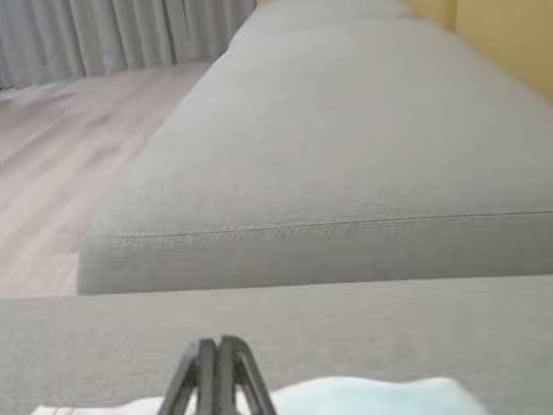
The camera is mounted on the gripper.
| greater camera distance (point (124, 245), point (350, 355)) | Point (124, 245) |
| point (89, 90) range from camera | 3083 mm |
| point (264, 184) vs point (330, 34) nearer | Point (264, 184) |
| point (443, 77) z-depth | 788 mm |
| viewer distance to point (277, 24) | 1623 mm |
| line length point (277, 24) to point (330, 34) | 456 mm |
